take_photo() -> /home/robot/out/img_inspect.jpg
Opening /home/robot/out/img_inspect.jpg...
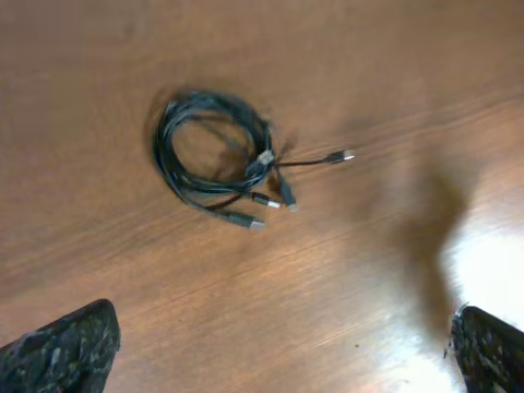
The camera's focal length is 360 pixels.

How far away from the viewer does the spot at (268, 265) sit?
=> 37.8 centimeters, roughly.
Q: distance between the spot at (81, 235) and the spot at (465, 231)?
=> About 42.5 centimeters.
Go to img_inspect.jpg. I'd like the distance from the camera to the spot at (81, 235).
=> Looks like 35.7 centimeters.
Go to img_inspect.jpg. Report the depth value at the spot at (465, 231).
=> Approximately 41.0 centimeters.
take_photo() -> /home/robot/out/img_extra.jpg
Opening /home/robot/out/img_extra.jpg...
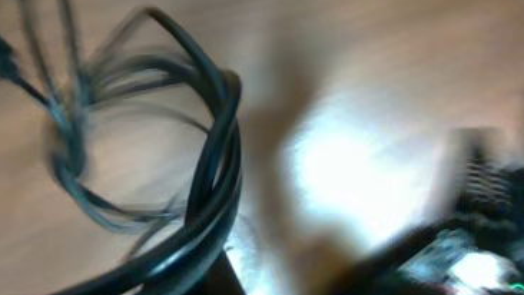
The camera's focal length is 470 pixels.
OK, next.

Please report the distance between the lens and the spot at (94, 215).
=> About 37.2 centimeters.
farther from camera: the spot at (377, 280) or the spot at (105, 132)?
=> The spot at (377, 280), it's more distant.
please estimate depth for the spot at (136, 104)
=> The camera is 37.8 centimeters from the spot at (136, 104).
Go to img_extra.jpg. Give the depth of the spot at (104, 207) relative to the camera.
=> About 37.5 centimeters from the camera.
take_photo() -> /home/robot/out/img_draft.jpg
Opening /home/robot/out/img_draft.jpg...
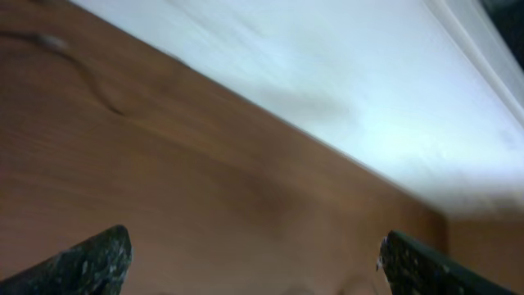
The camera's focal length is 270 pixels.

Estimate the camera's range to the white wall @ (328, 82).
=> About 48.7 centimeters from the camera.
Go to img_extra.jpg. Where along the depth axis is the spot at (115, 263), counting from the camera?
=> That's 39.0 centimeters.
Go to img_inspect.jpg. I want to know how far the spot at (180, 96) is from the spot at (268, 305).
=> About 23.7 centimeters.
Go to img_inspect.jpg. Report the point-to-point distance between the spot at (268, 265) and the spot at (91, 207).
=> Looks like 18.5 centimeters.
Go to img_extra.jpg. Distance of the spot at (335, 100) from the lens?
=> Roughly 51.7 centimeters from the viewpoint.
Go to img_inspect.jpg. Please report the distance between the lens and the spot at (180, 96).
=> 37.9 centimeters or so.
